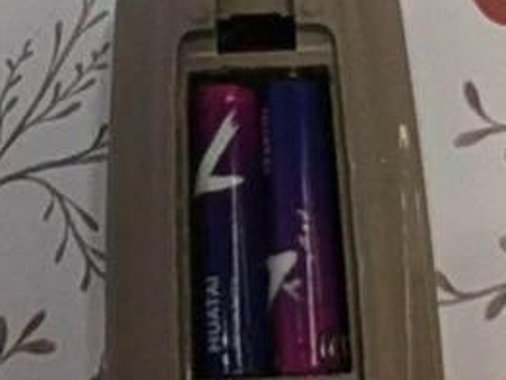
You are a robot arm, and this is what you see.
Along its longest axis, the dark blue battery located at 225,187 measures 42 mm.
